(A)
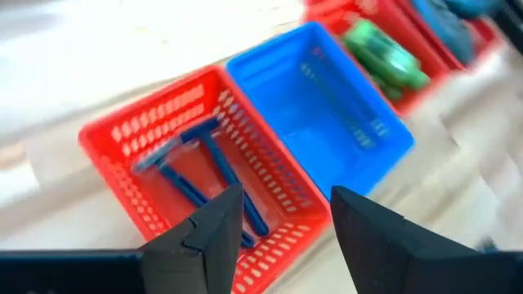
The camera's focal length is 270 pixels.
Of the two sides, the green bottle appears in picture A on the right.
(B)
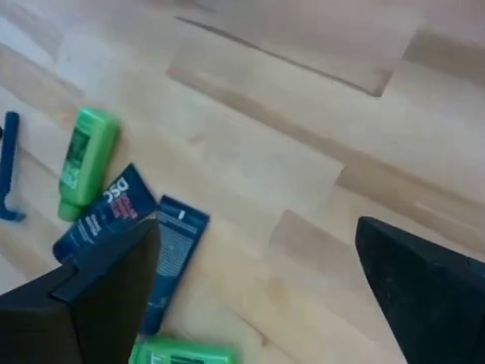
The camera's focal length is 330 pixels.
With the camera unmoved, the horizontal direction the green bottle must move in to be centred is right.
